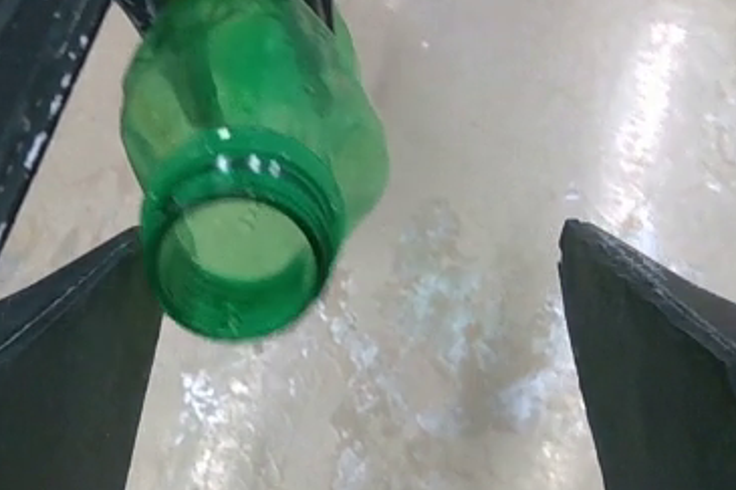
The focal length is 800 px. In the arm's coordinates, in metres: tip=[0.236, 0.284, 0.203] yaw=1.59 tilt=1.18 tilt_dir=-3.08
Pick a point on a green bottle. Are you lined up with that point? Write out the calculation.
Green bottle: at (253, 134)
Going straight down, the gripper lands at: (361, 242)
Offset right in the picture ≈ -0.013 m
Offset up in the picture ≈ 0.010 m
Picture right, in the arm's axes = (cos(yaw), sin(yaw)) = (cos(1.59), sin(1.59)) = (-0.019, 1.000)
Picture up, in the arm's axes = (-sin(yaw), cos(yaw)) = (-1.000, -0.019)
Move = offset right × picture right + offset up × picture up = -0.013 × (-0.019, 1.000) + 0.010 × (-1.000, -0.019) = (-0.010, -0.013) m
Target = tip + move = (0.236, 0.284) + (-0.010, -0.013) = (0.226, 0.271) m
Distance to move = √((-0.010)² + (-0.013)²) = 0.016 m
Lined up (within 0.02 m)? 0.016 < 0.02, so yes
